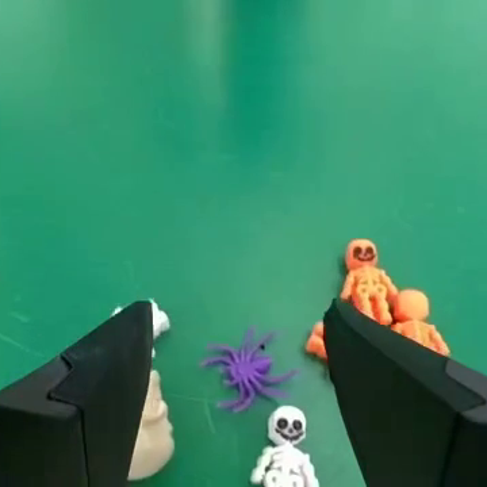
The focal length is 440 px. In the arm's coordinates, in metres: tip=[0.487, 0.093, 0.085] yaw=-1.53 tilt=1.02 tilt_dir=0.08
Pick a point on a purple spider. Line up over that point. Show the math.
Purple spider: at (240, 365)
Where the gripper would land: (240, 404)
Offset right in the image ≈ 0.001 m
Offset up in the image ≈ 0.015 m
Image right, in the arm's axes = (cos(yaw), sin(yaw)) = (cos(-1.53), sin(-1.53)) = (0.041, -0.999)
Image up, in the arm's axes = (-sin(yaw), cos(yaw)) = (0.999, 0.041)
Move = offset right × image right + offset up × image up = 0.001 × (0.041, -0.999) + 0.015 × (0.999, 0.041) = (0.015, 0.000) m
Goal = tip + move = (0.487, 0.093) + (0.015, 0.000) = (0.502, 0.093) m
Distance to move = √(0.015² + 0.000²) = 0.015 m
Lined up already (within 0.02 m)? 0.015 < 0.02, so yes
